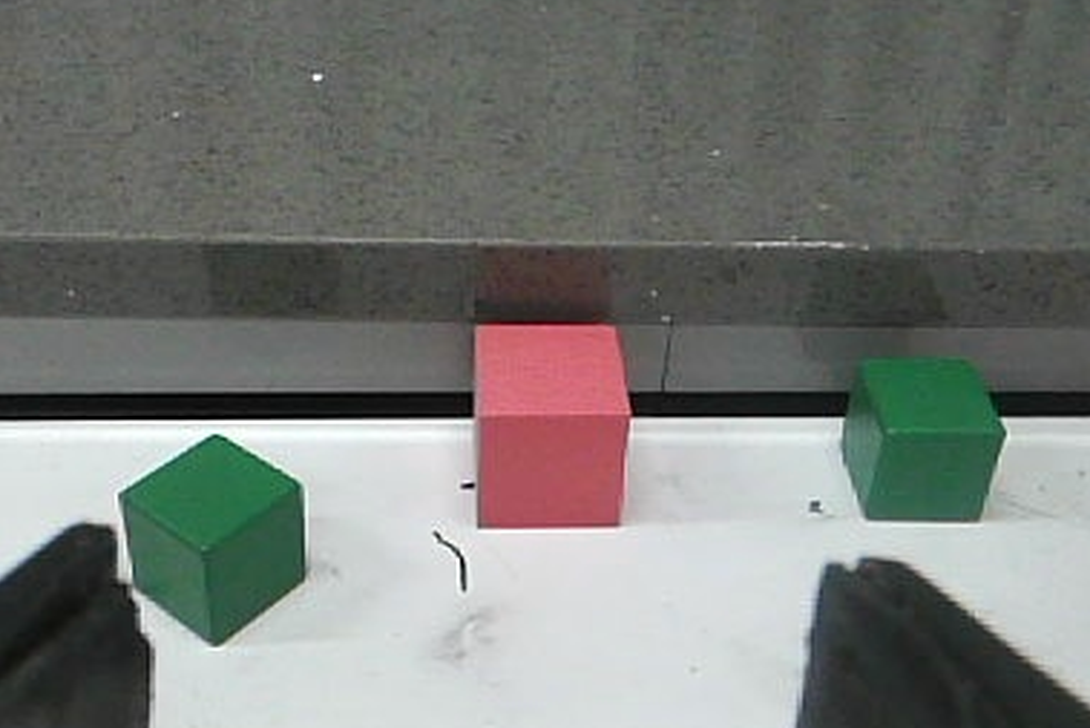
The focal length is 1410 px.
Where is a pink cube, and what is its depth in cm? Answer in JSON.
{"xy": [547, 381], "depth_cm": 55.6}
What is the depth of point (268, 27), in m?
0.742
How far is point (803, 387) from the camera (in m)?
0.631
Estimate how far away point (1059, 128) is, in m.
0.675
